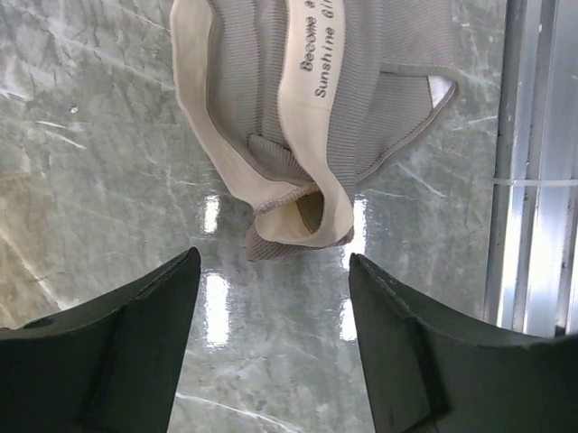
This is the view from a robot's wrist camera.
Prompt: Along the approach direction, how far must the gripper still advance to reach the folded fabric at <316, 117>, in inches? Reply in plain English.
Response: Depth-wise, along the approach, the folded fabric at <316, 117> lies in front of the fingers by 2.5 inches.

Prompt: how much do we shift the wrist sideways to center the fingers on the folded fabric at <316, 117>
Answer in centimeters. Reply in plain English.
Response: The off-center distance of the folded fabric at <316, 117> from the gripper centerline is 1.9 centimeters right.

